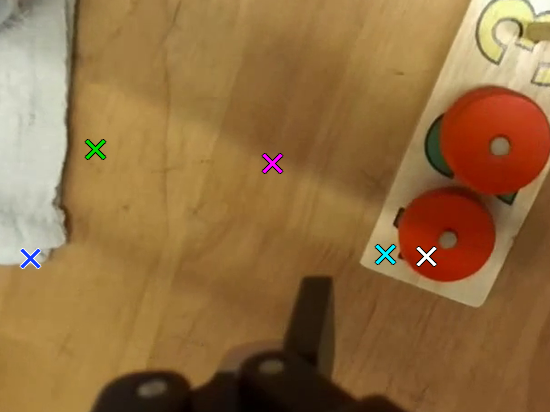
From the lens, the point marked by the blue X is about 0.284 metres away.
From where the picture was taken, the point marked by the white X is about 0.246 metres away.
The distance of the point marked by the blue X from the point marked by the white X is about 0.157 metres.
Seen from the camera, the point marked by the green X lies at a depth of 0.275 metres.
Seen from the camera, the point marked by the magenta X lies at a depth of 0.267 metres.
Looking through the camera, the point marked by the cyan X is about 0.264 metres away.
